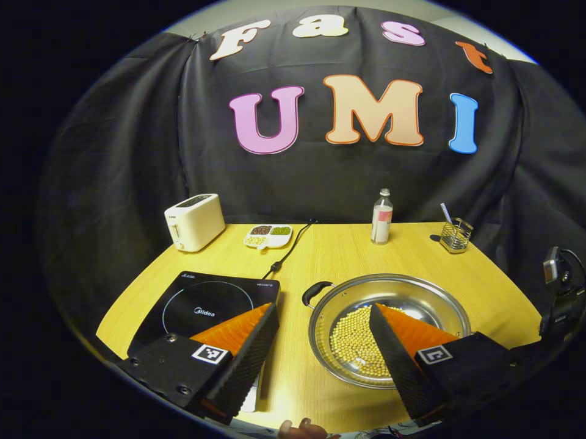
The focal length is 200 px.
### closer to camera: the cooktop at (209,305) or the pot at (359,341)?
The pot, by the look of it.

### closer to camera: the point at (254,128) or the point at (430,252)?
The point at (430,252), by the look of it.

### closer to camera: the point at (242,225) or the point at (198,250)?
The point at (198,250), by the look of it.

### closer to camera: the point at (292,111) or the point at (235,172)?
The point at (292,111), by the look of it.

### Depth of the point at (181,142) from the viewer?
0.743 metres from the camera.

